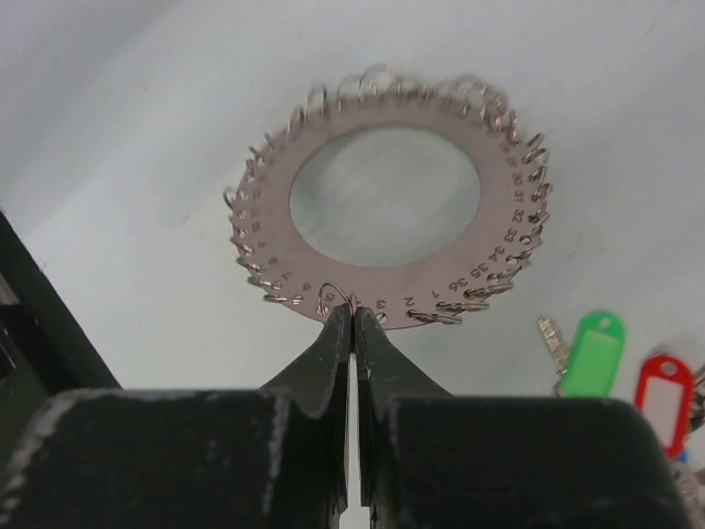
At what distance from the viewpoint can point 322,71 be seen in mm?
245

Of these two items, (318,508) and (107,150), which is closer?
(318,508)

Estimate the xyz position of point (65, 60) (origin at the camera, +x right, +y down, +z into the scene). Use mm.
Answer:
(-186, -132, 271)

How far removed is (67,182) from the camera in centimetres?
26.9

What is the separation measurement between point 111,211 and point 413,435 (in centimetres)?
28.3

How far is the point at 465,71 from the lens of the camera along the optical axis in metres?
0.23

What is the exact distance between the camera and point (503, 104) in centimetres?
22.8

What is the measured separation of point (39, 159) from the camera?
273 mm

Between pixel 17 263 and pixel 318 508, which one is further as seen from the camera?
pixel 17 263

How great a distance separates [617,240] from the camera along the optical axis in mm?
217

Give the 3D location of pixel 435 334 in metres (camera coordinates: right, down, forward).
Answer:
(0.042, 0.036, 0.231)

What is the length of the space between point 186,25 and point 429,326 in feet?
0.75

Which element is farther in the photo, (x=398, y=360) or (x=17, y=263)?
(x=17, y=263)

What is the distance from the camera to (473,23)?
9.12 inches

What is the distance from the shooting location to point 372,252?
0.24 m

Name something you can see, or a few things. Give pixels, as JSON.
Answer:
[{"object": "keyring", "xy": [264, 209]}]

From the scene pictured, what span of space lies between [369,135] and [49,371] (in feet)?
0.81

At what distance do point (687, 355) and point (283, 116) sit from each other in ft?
0.81
